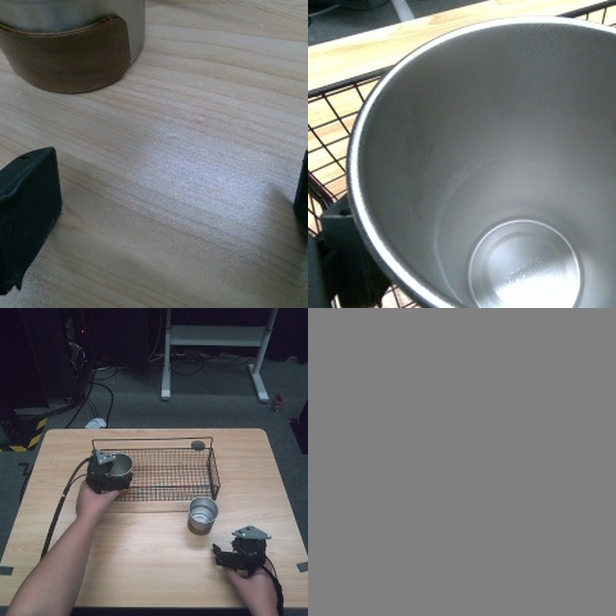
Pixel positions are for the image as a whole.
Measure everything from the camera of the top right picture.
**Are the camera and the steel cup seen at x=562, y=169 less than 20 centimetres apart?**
yep

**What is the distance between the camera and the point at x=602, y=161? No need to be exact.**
Roughly 10 centimetres.

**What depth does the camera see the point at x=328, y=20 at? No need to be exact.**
155 centimetres or so.

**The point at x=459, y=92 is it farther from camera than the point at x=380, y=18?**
nope

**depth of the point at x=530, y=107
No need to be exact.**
About 10 centimetres from the camera.

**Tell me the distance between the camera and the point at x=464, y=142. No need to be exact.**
Depth: 10 centimetres.

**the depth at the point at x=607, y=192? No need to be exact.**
Its depth is about 10 centimetres.

